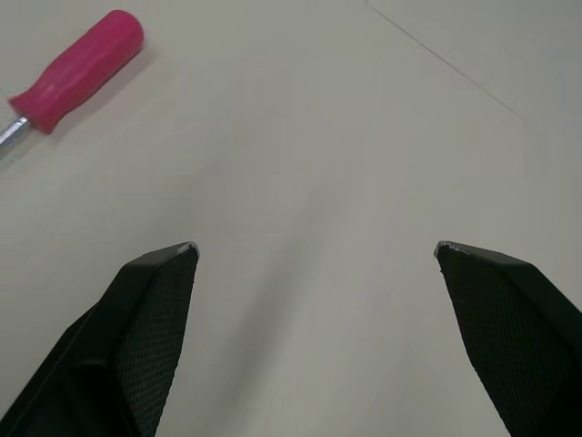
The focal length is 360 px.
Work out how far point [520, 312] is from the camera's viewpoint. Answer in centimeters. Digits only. 6.6
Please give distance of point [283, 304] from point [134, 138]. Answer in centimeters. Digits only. 12.1
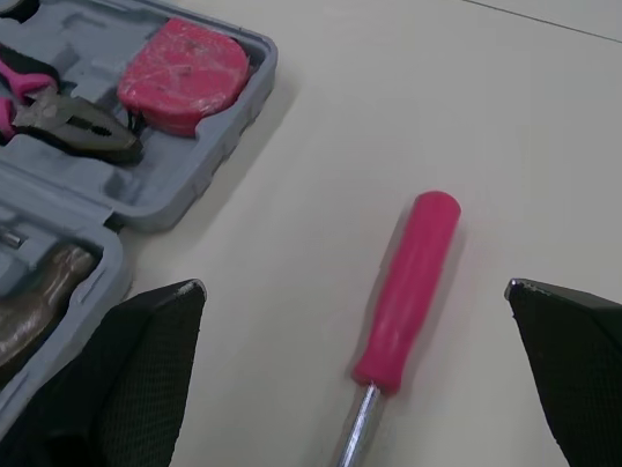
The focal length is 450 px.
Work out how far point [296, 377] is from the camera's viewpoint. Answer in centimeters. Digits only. 17.0
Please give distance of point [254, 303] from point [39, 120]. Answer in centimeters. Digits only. 12.7
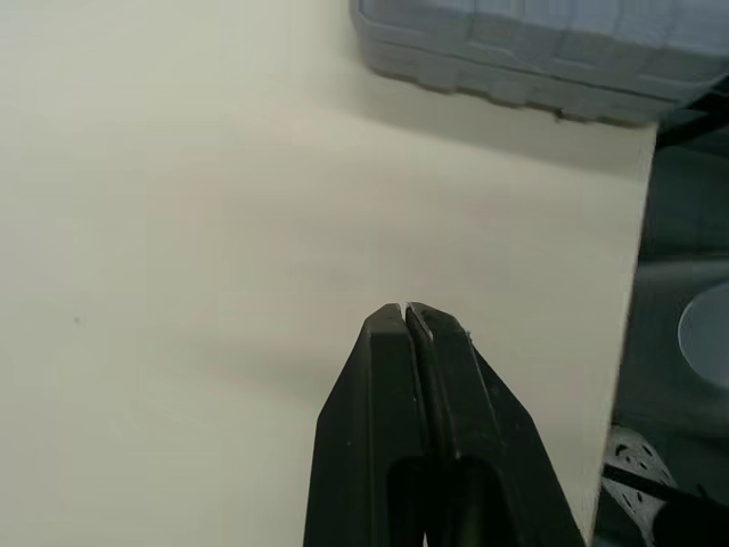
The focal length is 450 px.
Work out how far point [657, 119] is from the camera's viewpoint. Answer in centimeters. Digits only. 14.3
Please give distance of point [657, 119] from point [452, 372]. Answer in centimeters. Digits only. 12.8
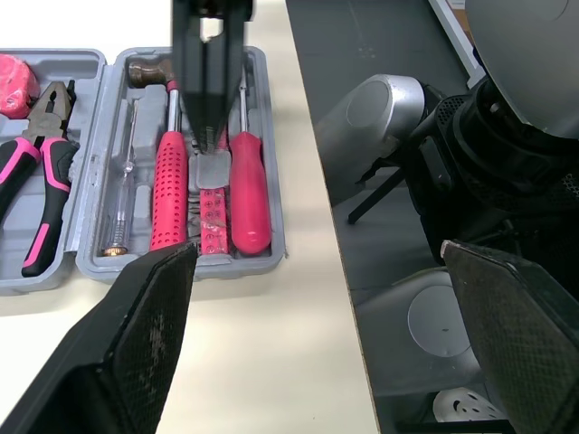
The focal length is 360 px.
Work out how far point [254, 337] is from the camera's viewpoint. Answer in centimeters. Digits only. 20.6
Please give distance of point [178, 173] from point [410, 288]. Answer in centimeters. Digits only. 21.1
